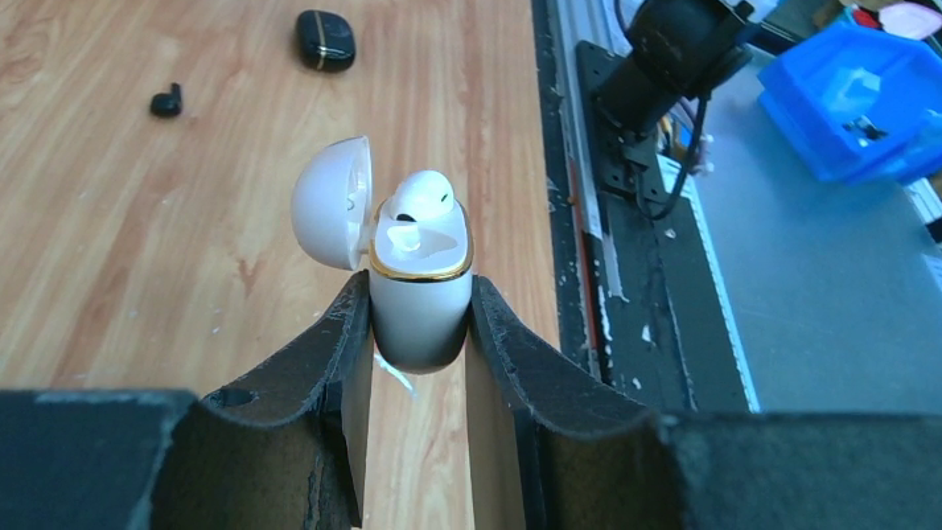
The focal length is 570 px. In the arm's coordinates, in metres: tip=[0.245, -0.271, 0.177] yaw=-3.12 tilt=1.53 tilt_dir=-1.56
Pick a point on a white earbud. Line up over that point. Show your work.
White earbud: at (423, 200)
Where the gripper would land: (422, 284)
Error right in the picture ~ -0.009 m
Error up in the picture ~ 0.008 m
Picture right, in the arm's axes = (cos(yaw), sin(yaw)) = (cos(-3.12), sin(-3.12)) = (-1.000, -0.022)
Picture up, in the arm's axes = (-sin(yaw), cos(yaw)) = (0.022, -1.000)
Move = error right * picture right + error up * picture up = -0.009 * (-1.000, -0.022) + 0.008 * (0.022, -1.000) = (0.009, -0.008) m
Goal = tip + move = (0.245, -0.271) + (0.009, -0.008) = (0.254, -0.279) m
Length of the move = sqrt(0.009**2 + (-0.008)**2) = 0.012 m
Already lined up (within 0.02 m)? 0.012 < 0.02, so yes
